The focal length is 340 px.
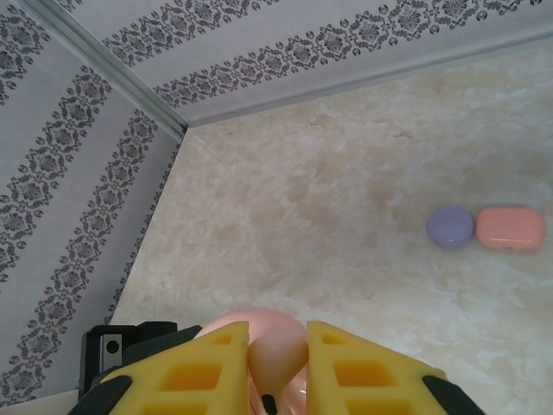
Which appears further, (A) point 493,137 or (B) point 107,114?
(B) point 107,114

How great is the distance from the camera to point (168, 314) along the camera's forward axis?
57.2 centimetres

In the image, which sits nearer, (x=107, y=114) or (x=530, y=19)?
(x=530, y=19)

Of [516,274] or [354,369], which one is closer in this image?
[354,369]

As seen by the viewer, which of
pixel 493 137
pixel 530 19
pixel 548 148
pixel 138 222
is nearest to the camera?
pixel 548 148

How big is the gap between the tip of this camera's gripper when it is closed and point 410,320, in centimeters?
33.1

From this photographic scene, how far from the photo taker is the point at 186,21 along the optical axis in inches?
23.16

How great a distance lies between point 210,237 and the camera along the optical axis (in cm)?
60.4

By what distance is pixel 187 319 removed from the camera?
1.792 feet

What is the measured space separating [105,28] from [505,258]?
75.3 centimetres

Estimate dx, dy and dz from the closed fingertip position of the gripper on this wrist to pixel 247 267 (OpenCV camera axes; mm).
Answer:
(-46, 52, 437)

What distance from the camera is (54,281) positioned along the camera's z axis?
0.62 metres

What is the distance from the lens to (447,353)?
1.131ft

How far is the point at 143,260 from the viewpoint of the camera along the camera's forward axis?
0.68 metres

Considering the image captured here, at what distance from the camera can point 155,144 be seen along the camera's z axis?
0.82 meters

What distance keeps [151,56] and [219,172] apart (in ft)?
0.90

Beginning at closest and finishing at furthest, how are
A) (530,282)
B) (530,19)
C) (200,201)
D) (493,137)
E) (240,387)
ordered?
1. (240,387)
2. (530,282)
3. (493,137)
4. (530,19)
5. (200,201)

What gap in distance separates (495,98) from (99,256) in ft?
2.44

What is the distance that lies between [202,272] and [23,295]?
0.32 metres

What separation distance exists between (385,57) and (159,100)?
20.32 inches

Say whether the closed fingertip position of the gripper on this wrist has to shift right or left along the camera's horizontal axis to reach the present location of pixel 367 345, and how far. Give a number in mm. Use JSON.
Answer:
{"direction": "right", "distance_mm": 20}

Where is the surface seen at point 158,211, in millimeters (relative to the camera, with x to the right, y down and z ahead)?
(-251, 0, 723)

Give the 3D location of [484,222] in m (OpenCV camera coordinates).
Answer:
(0.224, 0.012, 0.364)

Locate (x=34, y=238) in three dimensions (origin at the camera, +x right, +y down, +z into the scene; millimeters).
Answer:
(-433, 48, 602)

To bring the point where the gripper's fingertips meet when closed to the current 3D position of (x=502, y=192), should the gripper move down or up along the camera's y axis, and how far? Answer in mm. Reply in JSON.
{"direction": "up", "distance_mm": 57}

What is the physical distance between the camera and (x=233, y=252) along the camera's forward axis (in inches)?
21.98

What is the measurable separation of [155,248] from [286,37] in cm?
46.0
